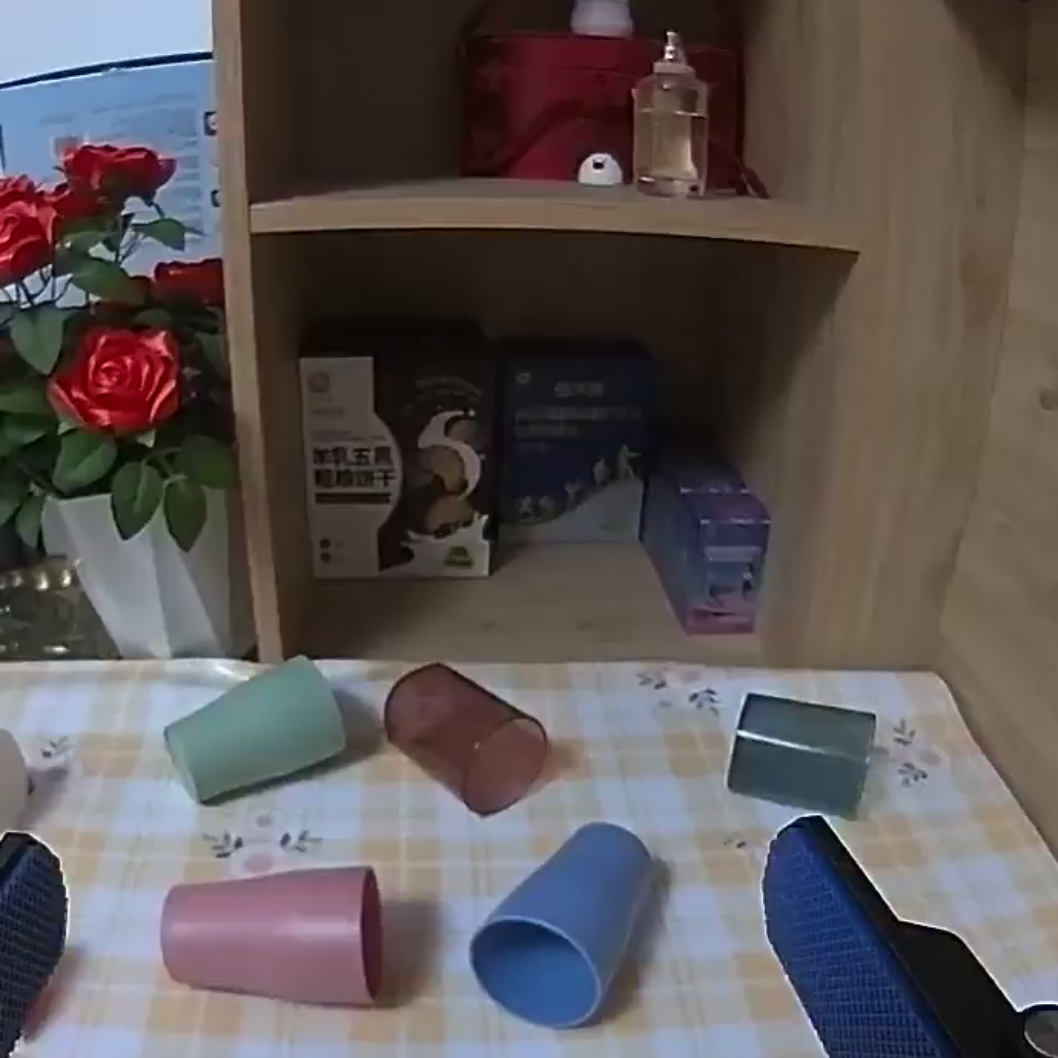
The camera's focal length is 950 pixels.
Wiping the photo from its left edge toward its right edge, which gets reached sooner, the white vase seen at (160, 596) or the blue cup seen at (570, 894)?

the white vase

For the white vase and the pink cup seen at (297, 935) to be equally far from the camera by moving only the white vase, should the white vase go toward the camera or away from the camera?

toward the camera

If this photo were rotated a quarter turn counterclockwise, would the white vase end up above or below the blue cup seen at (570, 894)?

below

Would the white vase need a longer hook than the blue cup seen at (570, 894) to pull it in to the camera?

yes

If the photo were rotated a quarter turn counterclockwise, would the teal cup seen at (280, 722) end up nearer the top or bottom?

bottom

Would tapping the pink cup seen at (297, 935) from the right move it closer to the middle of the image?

no

